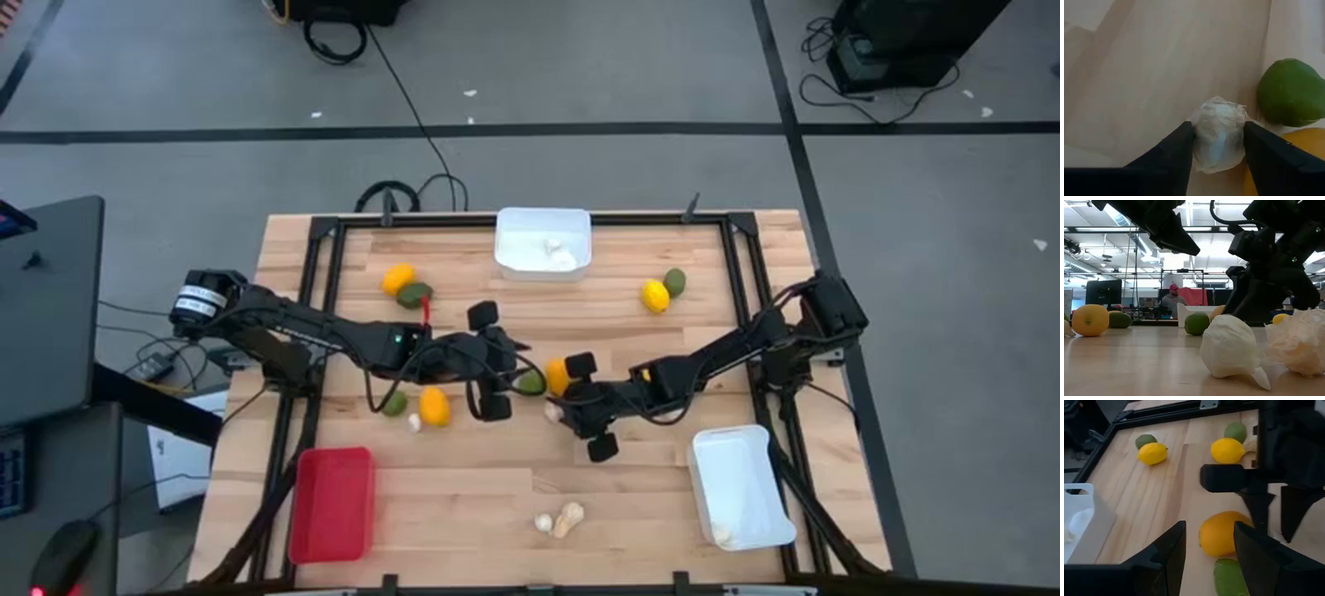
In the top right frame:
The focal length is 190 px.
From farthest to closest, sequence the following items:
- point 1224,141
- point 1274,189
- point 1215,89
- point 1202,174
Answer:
point 1215,89 > point 1202,174 > point 1224,141 > point 1274,189

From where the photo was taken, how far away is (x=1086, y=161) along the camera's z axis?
0.11 meters

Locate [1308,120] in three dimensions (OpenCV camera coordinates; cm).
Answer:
(7.9, 1.6, 12.7)

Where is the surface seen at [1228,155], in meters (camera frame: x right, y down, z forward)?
(0.019, 0.031, 0.101)

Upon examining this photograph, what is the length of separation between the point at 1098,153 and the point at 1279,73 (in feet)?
0.42

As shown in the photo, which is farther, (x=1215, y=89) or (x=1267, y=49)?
(x=1267, y=49)

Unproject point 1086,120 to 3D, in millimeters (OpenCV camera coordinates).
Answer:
(-66, 14, 118)

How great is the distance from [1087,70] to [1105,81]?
1.3 cm

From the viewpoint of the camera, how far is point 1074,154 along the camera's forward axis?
0.11 meters

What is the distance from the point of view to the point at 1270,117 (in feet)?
0.46

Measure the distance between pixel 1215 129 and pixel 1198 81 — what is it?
0.06 metres

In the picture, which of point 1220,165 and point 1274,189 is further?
point 1220,165

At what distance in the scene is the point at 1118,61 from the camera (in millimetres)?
136

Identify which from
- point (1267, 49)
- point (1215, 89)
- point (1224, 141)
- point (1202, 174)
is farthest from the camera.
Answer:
point (1267, 49)

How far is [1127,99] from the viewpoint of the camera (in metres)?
0.13

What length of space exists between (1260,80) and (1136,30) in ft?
0.34

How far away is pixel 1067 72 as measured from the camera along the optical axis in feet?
0.41

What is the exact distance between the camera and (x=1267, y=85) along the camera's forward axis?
0.14 m

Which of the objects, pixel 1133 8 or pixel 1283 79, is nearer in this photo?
pixel 1283 79

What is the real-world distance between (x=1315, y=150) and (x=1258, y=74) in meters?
0.08

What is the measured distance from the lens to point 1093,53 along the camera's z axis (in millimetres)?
134

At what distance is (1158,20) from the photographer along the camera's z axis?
157 mm
